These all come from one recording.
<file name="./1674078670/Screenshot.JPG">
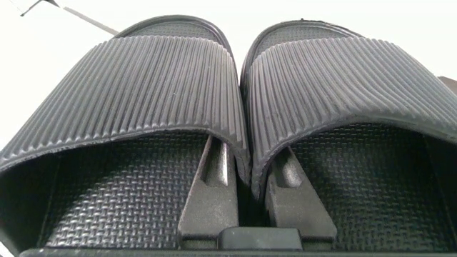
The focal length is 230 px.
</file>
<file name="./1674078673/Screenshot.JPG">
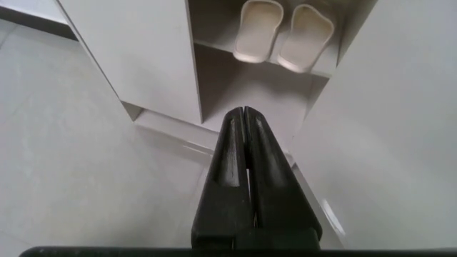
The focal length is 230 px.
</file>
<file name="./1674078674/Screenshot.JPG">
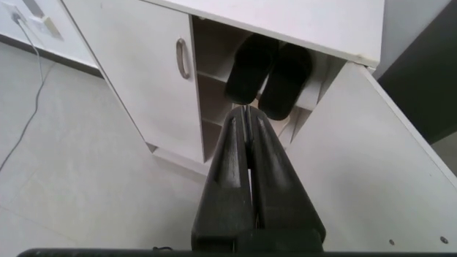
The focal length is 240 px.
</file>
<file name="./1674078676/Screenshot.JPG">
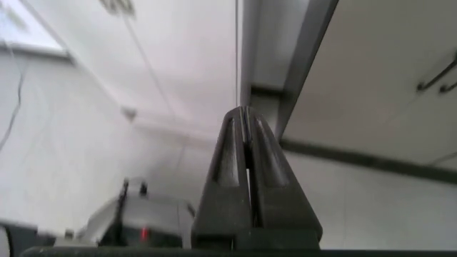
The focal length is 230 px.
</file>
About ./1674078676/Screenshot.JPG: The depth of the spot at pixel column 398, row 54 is 0.55 metres.
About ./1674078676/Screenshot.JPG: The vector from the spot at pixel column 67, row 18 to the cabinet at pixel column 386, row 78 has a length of 0.90 metres.
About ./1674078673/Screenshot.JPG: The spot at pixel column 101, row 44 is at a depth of 0.53 metres.
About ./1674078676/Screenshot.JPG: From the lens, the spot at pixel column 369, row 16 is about 0.47 metres away.
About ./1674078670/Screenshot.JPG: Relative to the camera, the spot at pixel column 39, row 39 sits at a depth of 1.54 metres.
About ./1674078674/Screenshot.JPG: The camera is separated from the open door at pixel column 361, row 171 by 0.42 metres.
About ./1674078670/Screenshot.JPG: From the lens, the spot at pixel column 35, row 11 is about 1.64 metres away.
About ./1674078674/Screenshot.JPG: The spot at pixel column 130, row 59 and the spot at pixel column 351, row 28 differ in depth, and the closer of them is the spot at pixel column 351, row 28.
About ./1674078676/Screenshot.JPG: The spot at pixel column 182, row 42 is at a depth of 0.64 metres.
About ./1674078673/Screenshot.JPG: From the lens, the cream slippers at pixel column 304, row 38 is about 0.51 metres away.
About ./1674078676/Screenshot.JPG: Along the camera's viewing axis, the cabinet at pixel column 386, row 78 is 0.63 metres out.
